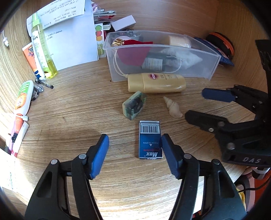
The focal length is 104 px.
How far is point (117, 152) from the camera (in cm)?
11.6
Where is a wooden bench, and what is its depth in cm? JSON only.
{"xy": [68, 110], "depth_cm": 15.2}
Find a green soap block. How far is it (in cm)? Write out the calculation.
Position in the image: (134, 107)
Edges: (124, 115), (145, 94)
Apparent span = √((145 - 124)² + (115 - 94)²) = 30 px
Physical span ≈ 4.2 cm
Depth = focal length · physical span / apparent span = 104 · 4.2 / 30 = 14.6 cm
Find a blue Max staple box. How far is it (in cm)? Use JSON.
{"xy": [150, 139], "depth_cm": 11.8}
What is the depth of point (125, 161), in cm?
10.8
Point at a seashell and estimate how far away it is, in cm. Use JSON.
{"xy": [173, 107], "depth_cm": 15.6}
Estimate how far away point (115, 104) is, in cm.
16.1
